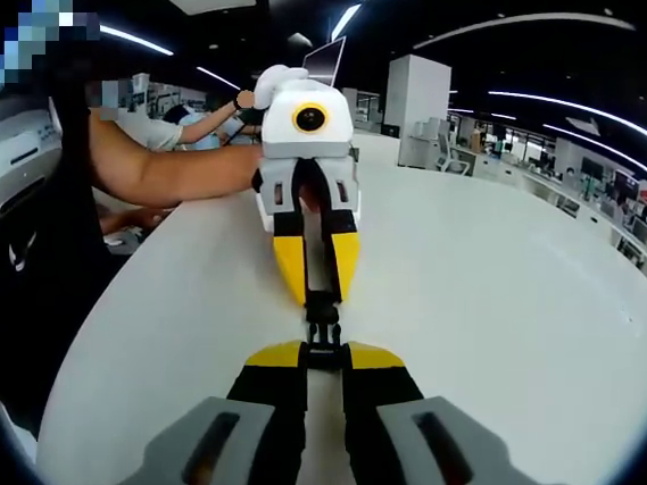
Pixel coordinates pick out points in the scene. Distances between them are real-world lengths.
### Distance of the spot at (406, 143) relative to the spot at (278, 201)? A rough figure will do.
Roughly 473 centimetres in a straight line.

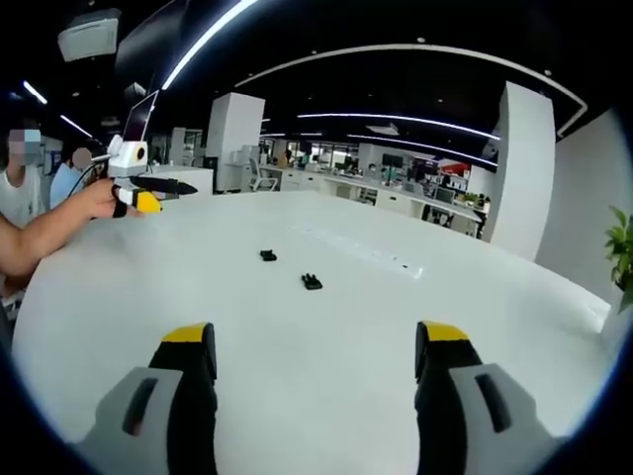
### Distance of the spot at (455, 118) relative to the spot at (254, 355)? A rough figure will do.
Roughly 480 centimetres in a straight line.

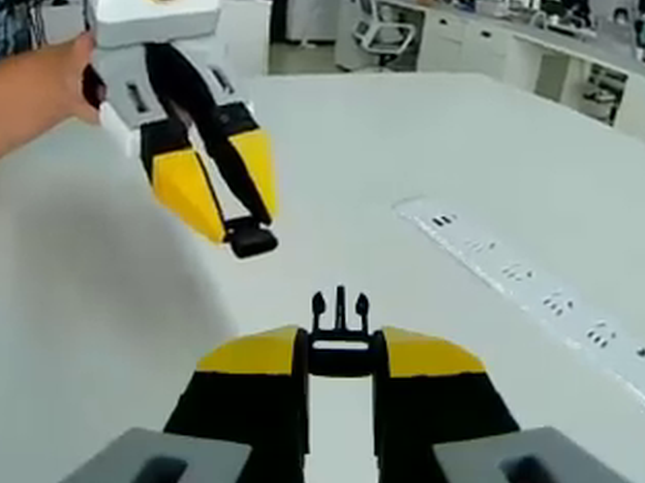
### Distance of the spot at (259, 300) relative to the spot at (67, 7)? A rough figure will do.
Roughly 178 centimetres in a straight line.

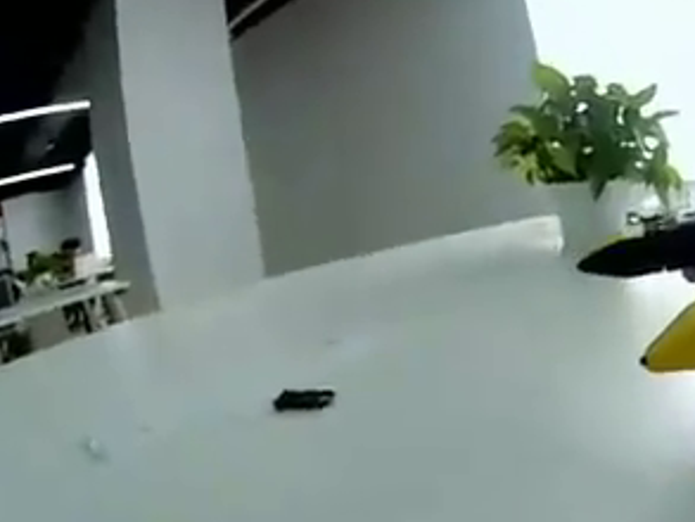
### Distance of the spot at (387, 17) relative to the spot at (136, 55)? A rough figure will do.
Roughly 143 centimetres in a straight line.

